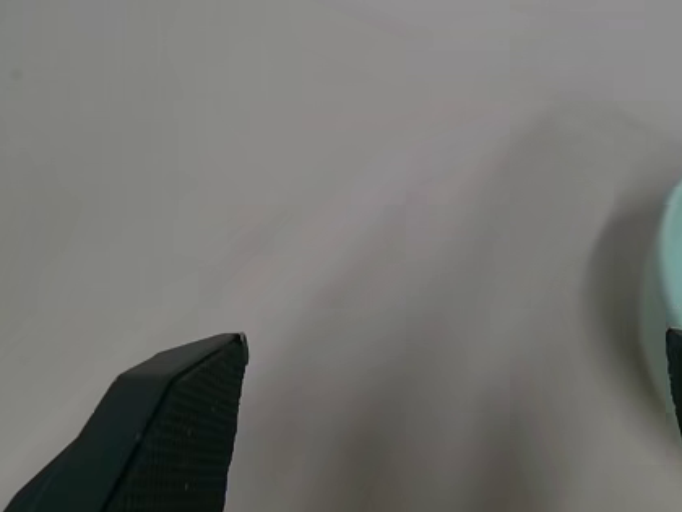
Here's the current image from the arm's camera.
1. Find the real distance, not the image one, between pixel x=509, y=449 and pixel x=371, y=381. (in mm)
49 mm
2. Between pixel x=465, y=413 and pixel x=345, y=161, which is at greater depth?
pixel x=345, y=161
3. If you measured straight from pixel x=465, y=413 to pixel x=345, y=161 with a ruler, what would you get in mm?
112 mm
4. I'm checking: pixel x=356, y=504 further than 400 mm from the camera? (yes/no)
no
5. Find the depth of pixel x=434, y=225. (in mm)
247 mm
